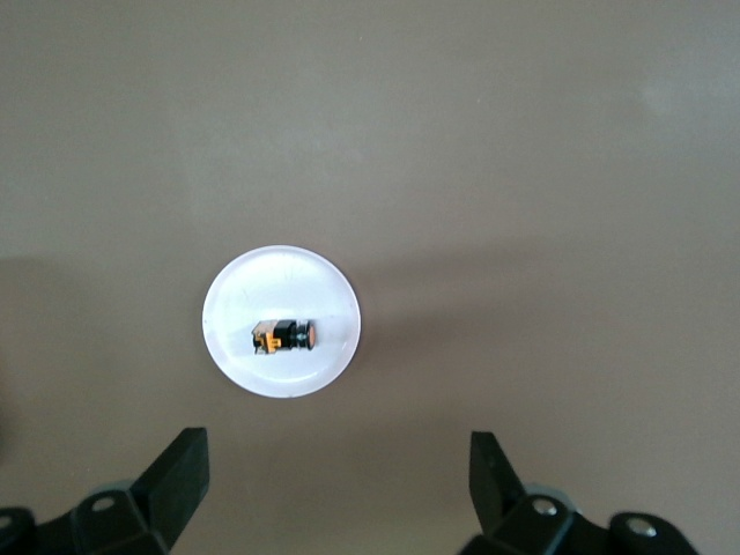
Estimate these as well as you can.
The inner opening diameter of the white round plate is 17.4 cm.
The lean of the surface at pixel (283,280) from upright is 88°.
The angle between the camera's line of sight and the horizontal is 80°.
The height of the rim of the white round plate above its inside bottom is 1.5 cm.
